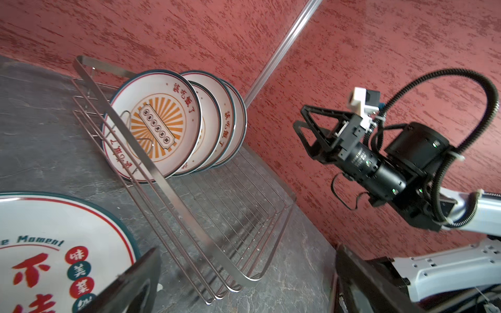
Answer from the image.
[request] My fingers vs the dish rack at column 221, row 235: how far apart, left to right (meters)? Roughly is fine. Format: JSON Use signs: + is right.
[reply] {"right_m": -0.05}
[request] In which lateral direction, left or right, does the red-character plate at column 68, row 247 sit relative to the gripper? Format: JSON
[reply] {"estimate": "left"}
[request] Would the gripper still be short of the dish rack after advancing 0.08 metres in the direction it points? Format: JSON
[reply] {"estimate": true}
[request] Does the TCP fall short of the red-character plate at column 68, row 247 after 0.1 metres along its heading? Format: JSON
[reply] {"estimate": false}
